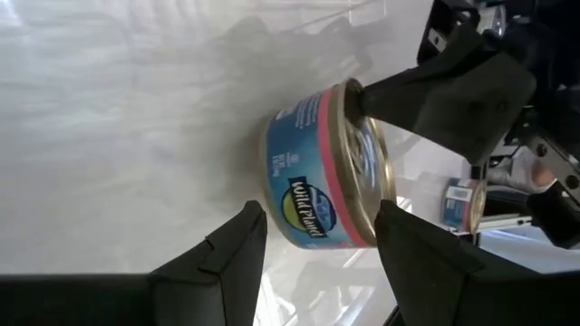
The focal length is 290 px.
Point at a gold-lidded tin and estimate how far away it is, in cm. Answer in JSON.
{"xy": [329, 182], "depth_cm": 12.0}
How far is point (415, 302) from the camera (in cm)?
7.6
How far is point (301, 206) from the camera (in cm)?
12.9
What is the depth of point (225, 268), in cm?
6.2
